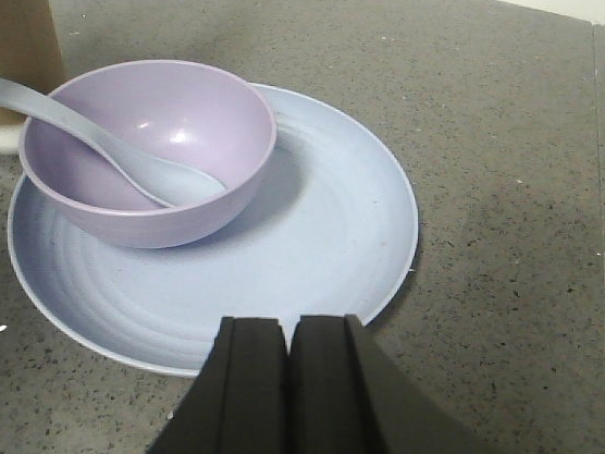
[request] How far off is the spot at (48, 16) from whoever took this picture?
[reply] around 0.321 m
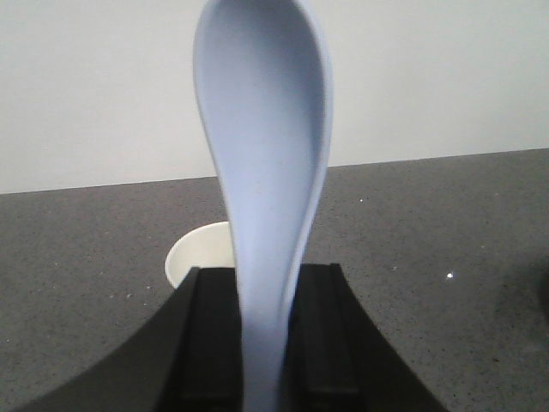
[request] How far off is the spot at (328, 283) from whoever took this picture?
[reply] around 0.102 m
